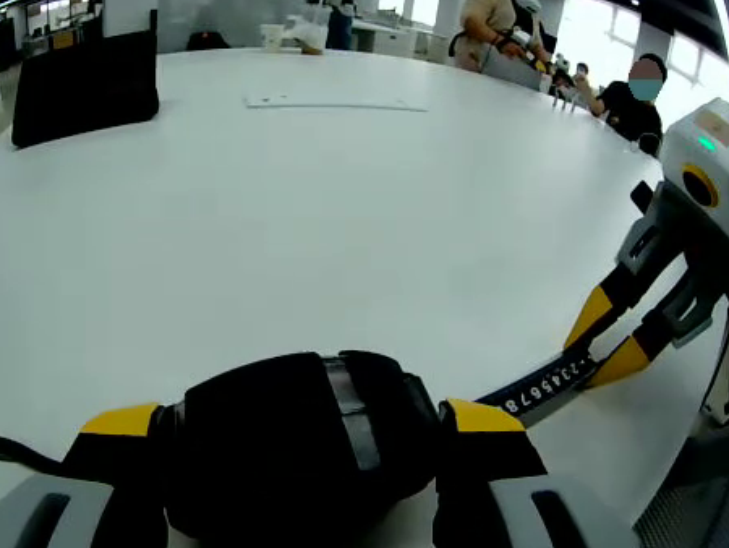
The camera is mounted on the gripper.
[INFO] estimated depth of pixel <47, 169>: 240 millimeters
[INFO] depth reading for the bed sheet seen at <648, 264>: not in view
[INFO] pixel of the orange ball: not in view
